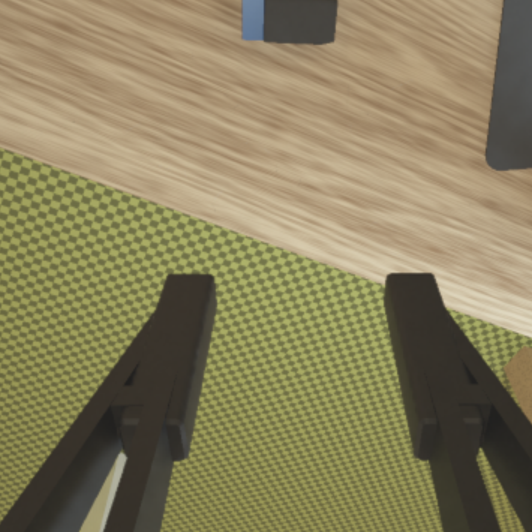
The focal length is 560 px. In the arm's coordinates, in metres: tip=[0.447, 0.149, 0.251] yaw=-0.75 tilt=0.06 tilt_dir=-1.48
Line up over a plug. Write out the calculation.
Plug: pixel (289, 17)
Where the gripper would land: (282, 25)
Gap right in the picture ≈ 0.004 m
Gap up in the picture ≈ 0.003 m
Picture right, in the arm's axes = (cos(yaw), sin(yaw)) = (cos(-0.75), sin(-0.75)) = (0.732, -0.682)
Picture up, in the arm's axes = (-sin(yaw), cos(yaw)) = (0.682, 0.732)
Move = gap right · picture right + gap up · picture up = 0.004 · (0.732, -0.682) + 0.003 · (0.682, 0.732) = (0.005, -0.001) m
Target = tip + move = (0.447, 0.149) + (0.005, -0.001) = (0.452, 0.148) m
Distance to move = √(0.005² + (-0.001)²) = 0.005 m
Lined up already (within 0.02 m)? 0.005 < 0.02, so yes
